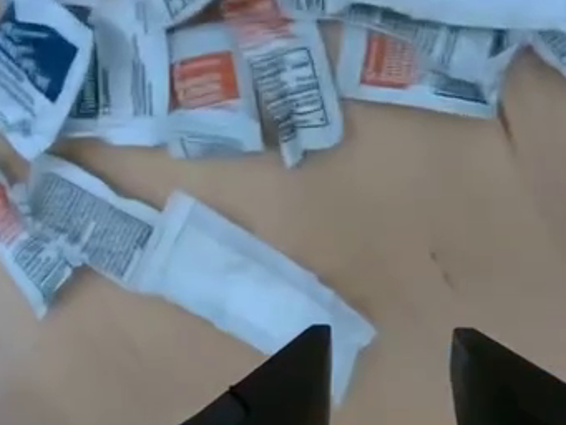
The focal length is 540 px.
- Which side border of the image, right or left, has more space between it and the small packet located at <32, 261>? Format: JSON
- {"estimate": "right"}
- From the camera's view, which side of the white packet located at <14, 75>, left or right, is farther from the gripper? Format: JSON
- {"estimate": "left"}
